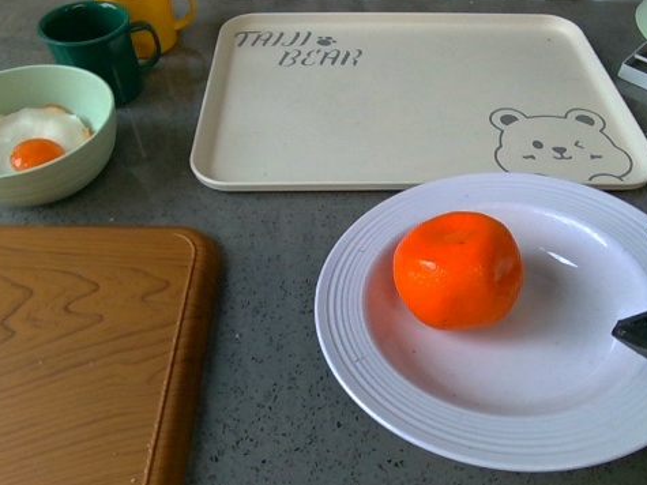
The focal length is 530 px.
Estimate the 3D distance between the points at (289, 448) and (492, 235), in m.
0.17
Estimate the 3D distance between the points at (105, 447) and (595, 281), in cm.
29.7
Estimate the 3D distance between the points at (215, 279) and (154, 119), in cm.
20.7
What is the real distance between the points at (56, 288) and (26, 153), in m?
0.12
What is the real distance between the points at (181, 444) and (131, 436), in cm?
2.7
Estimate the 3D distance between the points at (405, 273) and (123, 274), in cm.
19.0
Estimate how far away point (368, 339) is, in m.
0.31
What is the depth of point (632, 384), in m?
0.25
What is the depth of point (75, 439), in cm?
28.0
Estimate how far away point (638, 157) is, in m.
0.45
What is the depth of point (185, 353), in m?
0.32
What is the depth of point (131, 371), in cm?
31.2
